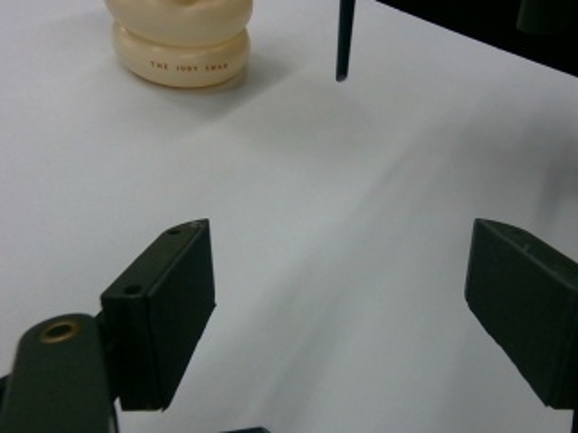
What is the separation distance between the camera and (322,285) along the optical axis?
0.202m

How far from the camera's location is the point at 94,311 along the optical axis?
0.177 m

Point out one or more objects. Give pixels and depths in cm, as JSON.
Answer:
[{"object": "glossy cream holder", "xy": [181, 42], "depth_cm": 26.5}]

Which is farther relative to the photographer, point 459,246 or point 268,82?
point 268,82

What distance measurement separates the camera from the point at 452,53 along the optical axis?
41.2 cm

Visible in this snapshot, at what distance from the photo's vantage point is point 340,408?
0.163 meters

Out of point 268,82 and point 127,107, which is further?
point 268,82

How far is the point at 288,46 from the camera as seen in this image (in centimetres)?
36.9

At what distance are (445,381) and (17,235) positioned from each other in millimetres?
216

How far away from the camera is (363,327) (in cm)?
18.9

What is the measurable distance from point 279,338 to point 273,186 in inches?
3.87

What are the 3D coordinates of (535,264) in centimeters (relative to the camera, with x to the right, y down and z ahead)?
(5.0, 1.0, 7.7)

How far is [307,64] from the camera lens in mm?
353

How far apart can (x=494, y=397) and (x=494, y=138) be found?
22.2 cm

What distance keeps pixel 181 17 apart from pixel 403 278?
21.1cm

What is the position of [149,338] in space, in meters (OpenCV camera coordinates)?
(-0.025, 0.021, 0.070)

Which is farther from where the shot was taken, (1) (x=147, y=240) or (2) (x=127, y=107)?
(2) (x=127, y=107)

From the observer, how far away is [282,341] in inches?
7.04
